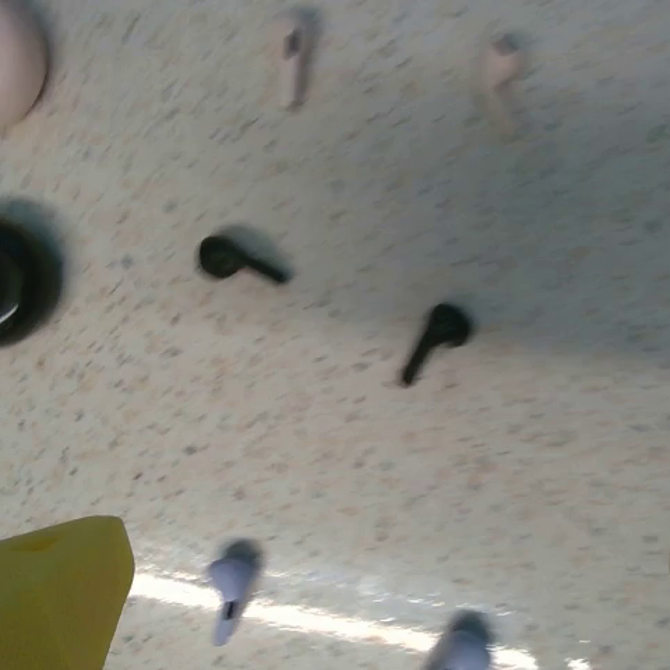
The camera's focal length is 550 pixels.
[INFO] TCP correction for the pink earbuds located at (296, 49): Left by 3.5 centimeters, up by 8.0 centimeters
[INFO] side shift to align with the black earbuds located at (432, 339): Right by 1.2 centimeters
[INFO] forward distance from the jaw tips along the gripper's axis to the black earbuds located at (432, 339): 9.6 centimeters
